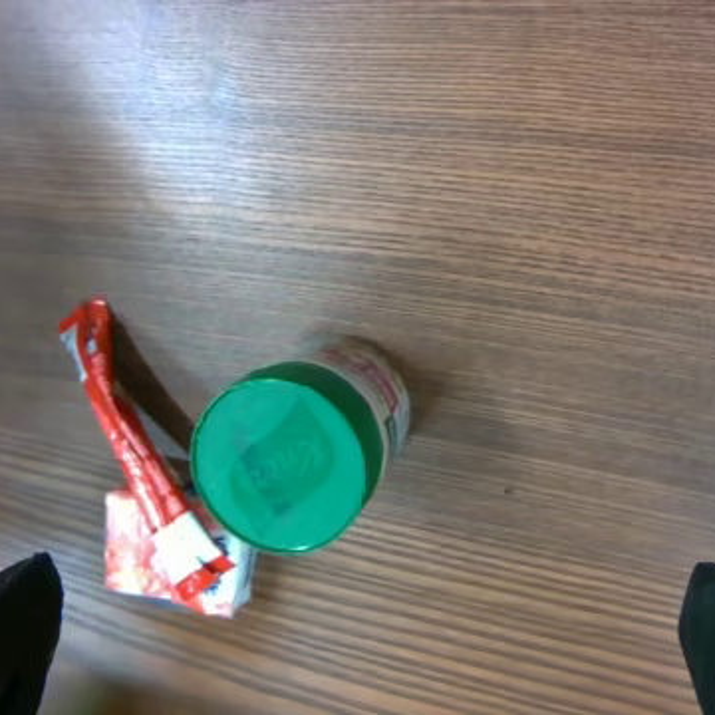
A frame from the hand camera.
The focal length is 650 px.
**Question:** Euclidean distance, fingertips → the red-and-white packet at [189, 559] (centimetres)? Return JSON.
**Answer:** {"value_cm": 22.6}

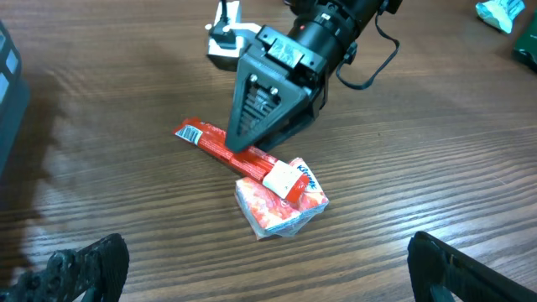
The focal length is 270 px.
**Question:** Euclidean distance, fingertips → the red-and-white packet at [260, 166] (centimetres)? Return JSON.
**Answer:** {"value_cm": 16.1}

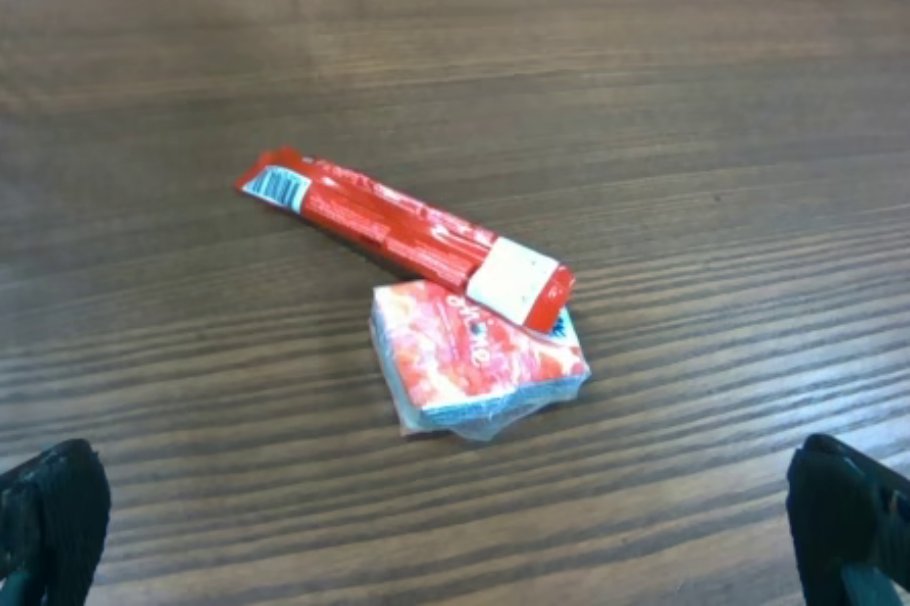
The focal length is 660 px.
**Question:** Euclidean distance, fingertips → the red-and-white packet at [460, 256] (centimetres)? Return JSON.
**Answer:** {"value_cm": 16.2}

